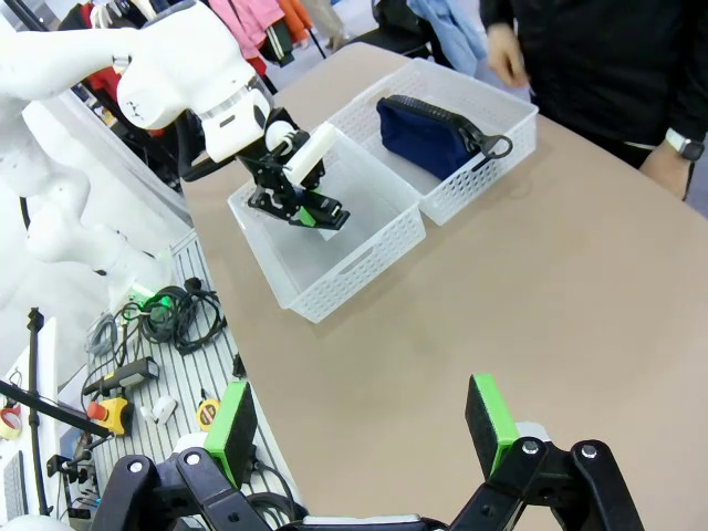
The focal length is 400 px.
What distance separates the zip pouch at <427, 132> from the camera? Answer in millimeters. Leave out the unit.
537
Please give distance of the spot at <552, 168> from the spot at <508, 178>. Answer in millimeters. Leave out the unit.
66
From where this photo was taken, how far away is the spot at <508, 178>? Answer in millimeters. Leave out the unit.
524
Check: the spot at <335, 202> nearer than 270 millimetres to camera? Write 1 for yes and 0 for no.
0
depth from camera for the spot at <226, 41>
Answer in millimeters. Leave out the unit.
368
